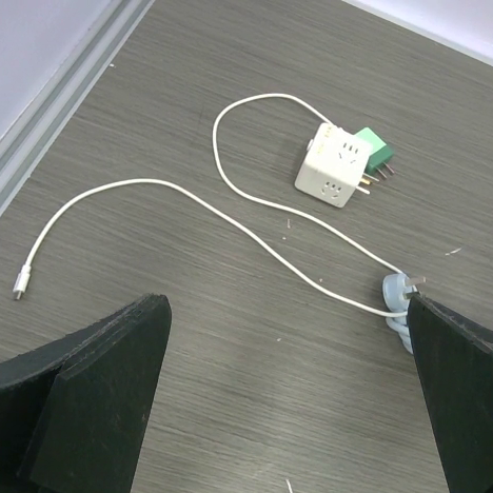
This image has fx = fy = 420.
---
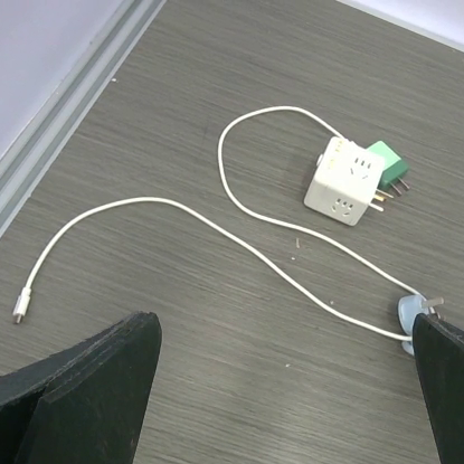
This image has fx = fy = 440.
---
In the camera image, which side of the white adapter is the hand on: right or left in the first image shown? Left.
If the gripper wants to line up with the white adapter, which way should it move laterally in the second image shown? Right.
